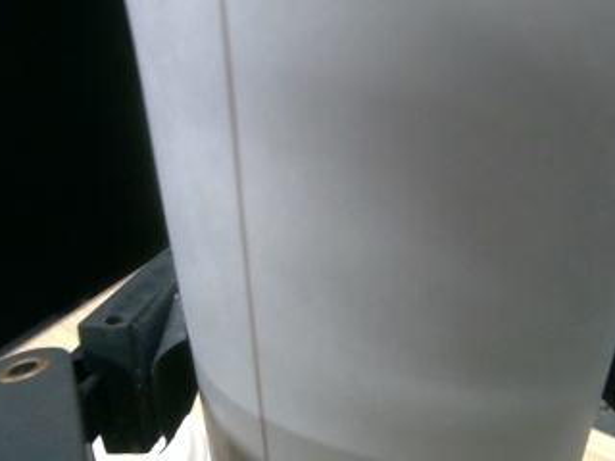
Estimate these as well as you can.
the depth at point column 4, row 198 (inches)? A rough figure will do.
27 in.
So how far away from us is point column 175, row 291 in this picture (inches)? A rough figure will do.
3 in.
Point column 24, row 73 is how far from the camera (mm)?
683 mm.
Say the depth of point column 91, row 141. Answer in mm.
771 mm.
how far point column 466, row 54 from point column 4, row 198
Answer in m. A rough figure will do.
0.80 m.
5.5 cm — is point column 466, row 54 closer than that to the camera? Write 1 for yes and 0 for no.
1
